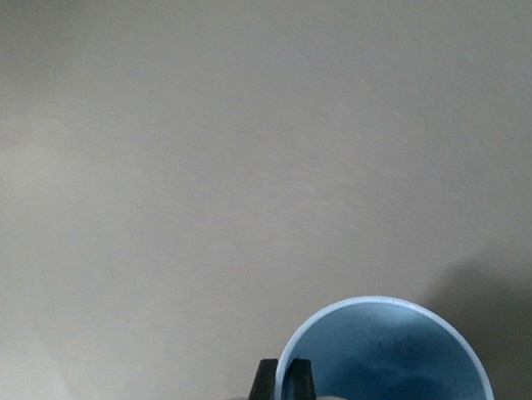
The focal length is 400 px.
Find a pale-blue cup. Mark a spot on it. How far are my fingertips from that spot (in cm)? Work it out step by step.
Where the fingertips would meet: at (287, 399), depth ≈ 16.4 cm
Pale-blue cup: at (381, 352), depth ≈ 18.9 cm
Forward = object depth − fingertip depth = 18.9 − 16.4 = 2.5 cm
Right of the fingertips ≈ 4.3 cm
Down from the fingertips ≈ -1.3 cm
Distance = √(forward² + right² + down²) = √(2.5² + 4.3² + (-1.3)²) = 5.1 cm
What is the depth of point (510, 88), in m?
0.167
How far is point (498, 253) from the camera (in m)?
0.186
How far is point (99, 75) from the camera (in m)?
0.296
